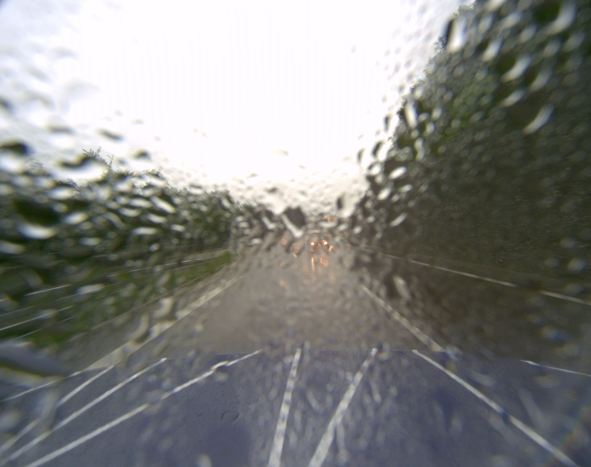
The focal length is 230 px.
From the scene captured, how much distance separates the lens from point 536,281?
6.09 metres

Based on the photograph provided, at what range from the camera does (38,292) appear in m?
9.01

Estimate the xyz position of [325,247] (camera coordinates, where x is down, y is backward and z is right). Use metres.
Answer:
(1.38, -21.76, 2.89)

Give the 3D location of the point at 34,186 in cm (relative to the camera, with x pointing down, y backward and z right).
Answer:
(-304, -1486, -1682)

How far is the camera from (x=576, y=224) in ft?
19.8

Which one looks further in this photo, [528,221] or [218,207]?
[218,207]

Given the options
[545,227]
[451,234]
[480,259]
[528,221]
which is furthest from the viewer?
[451,234]

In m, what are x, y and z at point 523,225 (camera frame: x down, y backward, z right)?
(-0.28, -7.54, 7.76)

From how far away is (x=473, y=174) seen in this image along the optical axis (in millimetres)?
10805

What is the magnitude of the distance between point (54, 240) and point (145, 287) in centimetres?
1851

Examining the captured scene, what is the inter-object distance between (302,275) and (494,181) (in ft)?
29.5

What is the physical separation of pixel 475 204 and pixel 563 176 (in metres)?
3.47

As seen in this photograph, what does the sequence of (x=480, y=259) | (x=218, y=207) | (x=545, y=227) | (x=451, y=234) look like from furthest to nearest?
(x=218, y=207), (x=451, y=234), (x=480, y=259), (x=545, y=227)

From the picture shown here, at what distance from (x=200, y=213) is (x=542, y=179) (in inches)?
1475

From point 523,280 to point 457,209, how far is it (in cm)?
540

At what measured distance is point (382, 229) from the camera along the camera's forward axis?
868 inches

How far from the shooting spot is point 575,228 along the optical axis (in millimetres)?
6032

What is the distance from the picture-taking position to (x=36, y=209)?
45.0 feet

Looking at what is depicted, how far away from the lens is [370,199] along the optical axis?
32096 mm

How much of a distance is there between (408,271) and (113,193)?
26824mm

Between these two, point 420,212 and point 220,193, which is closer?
point 420,212

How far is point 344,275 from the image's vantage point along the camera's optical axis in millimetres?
8982

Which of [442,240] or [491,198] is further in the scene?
[442,240]
